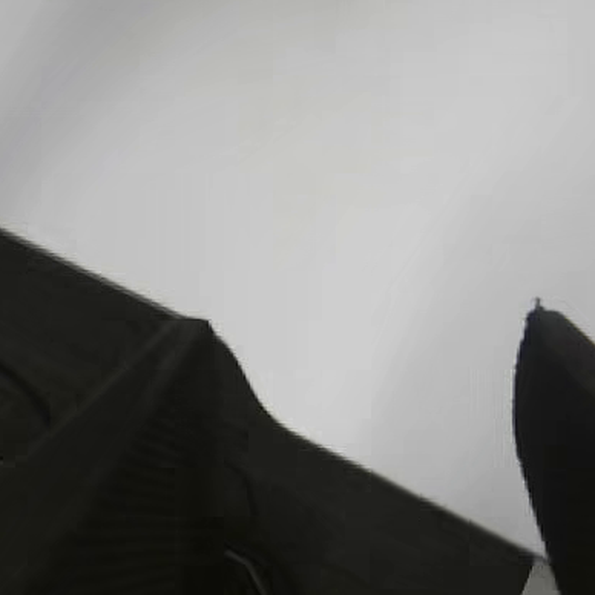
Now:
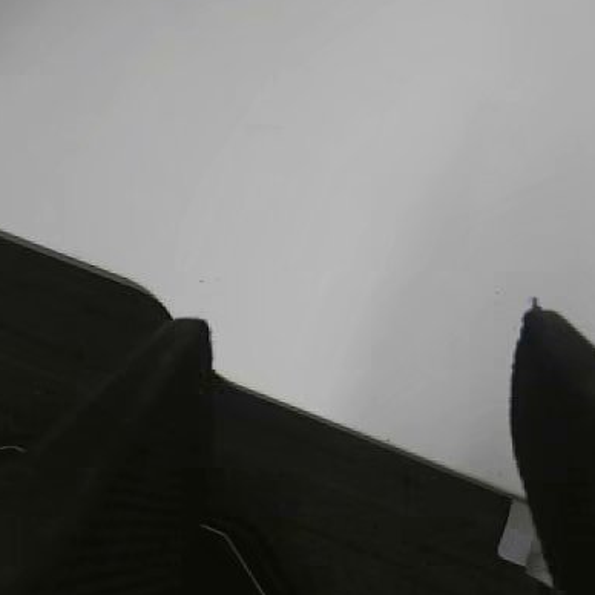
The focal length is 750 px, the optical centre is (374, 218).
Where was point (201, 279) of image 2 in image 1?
[272, 330]
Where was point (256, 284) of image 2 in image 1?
[322, 338]
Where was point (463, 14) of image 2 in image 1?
[528, 92]
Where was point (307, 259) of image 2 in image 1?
[370, 318]
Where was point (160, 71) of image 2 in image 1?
[244, 132]
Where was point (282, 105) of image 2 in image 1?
[354, 169]
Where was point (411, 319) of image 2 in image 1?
[465, 382]
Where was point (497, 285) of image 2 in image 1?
hidden
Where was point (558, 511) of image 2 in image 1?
on the gripper
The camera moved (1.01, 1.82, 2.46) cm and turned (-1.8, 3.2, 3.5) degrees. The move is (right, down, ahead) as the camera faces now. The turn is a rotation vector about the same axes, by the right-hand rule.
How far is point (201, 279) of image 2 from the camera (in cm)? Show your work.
In image 1: (272, 330)
Lens distortion: small
Without the rotation = (272, 330) rotated by (1.8, -3.2, -3.5) degrees = (236, 314)
Disparity in x = 236 - 201 = 35 px
Pixels from centre = 236 - 374 = -138 px
Depth = (focal length * move right - pixels from centre * move ahead) / disparity = (750 * 1.01 - (-138) * 2.46) / 35 = (757.5 - (-339.48)) / 35 = 1096.98 / 35 = 31.3 cm
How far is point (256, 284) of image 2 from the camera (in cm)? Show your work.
In image 1: (322, 338)
Lens distortion: small
Without the rotation = (322, 338) rotated by (1.8, -3.2, -3.5) degrees = (287, 319)
Disparity in y = 319 - 284 = 35 px
Pixels from centre = 319 - 218 = 101 px
Depth = (focal length * move down - pixels from centre * move ahead) / disparity = (750 * 1.82 - 101 * 2.46) / 35 = (1365 - 248.46) / 35 = 1116.54 / 35 = 31.9 cm
